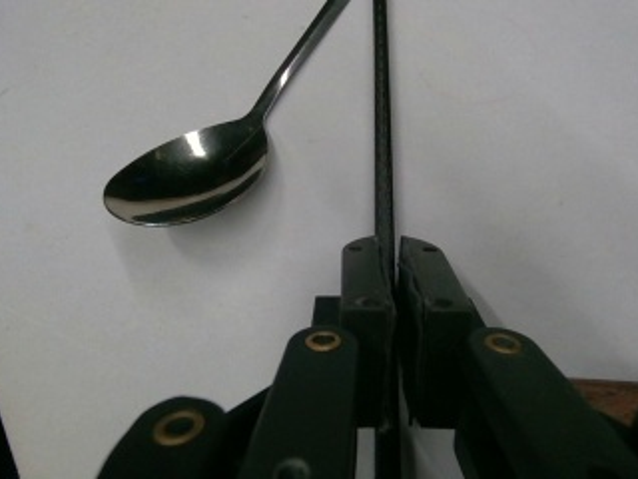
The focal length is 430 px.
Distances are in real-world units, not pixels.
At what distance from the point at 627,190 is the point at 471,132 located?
45 millimetres

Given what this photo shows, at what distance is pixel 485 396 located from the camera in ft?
0.19

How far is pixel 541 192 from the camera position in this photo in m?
0.12

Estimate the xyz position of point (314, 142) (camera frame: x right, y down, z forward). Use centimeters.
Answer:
(-0.1, -3.0, 13.3)

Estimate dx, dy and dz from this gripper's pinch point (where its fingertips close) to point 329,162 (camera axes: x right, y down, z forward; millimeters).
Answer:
(-12, -29, 18)

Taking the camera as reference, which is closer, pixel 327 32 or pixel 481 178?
pixel 481 178

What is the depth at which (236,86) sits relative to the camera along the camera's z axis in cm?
14.6

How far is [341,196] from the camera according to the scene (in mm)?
125

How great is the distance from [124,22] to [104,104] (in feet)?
0.13

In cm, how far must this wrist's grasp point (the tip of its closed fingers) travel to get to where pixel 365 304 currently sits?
3.9

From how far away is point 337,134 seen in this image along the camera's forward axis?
133mm

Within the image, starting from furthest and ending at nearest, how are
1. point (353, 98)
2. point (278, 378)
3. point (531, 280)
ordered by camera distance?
point (353, 98)
point (531, 280)
point (278, 378)

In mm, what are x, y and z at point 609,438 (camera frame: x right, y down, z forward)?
(34, 23, 48)

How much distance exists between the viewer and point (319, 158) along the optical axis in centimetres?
13.1

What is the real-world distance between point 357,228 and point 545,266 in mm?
50

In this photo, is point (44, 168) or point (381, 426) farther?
point (44, 168)

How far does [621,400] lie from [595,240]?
5.1cm

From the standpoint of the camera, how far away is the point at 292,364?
2.49 inches

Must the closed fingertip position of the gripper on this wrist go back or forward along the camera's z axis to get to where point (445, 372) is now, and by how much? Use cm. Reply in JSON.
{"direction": "back", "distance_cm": 4.0}

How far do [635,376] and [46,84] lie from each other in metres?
0.20

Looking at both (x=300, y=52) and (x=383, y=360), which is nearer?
(x=383, y=360)

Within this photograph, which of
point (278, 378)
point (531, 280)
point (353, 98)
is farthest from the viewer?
point (353, 98)

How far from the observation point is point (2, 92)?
16.0 centimetres

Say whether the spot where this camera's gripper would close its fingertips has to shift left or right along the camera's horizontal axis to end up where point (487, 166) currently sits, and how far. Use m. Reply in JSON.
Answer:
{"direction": "right", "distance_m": 0.033}

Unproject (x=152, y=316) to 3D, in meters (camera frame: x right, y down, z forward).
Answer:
(-0.044, 0.021, 0.119)

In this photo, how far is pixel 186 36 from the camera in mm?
159

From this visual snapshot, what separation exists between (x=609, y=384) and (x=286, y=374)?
5.9 centimetres
